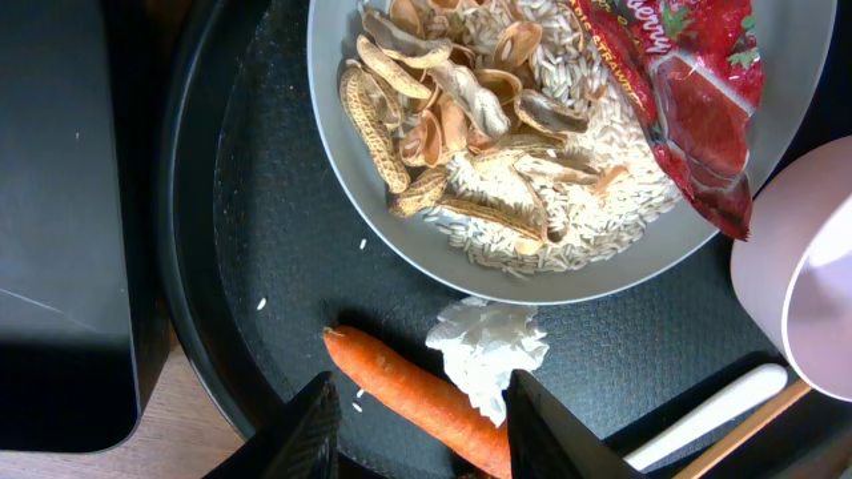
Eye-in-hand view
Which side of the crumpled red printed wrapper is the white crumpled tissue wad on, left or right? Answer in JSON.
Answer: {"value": "left"}
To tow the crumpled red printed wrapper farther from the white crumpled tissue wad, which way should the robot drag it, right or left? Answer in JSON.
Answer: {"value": "right"}
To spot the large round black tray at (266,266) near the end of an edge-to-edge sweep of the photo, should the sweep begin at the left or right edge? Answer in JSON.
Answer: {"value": "right"}
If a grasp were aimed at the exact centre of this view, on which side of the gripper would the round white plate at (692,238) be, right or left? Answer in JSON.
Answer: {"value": "right"}
